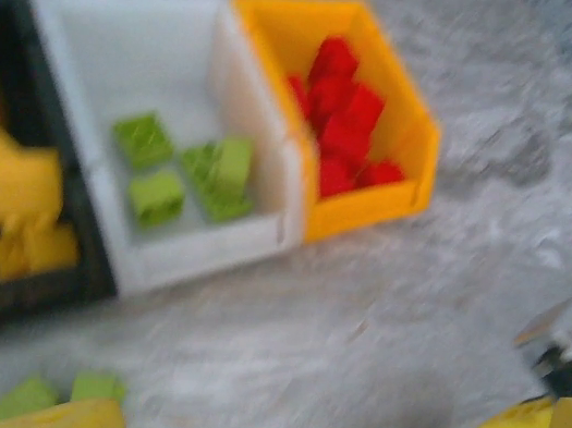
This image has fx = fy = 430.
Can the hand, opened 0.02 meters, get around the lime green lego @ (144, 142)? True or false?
False
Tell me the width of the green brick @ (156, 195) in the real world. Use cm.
Around 3.4 centimeters across.
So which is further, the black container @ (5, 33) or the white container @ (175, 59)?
It's the white container.
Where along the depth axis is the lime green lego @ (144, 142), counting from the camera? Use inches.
11.8 inches.
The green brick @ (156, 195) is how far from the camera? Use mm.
About 276 millimeters from the camera.
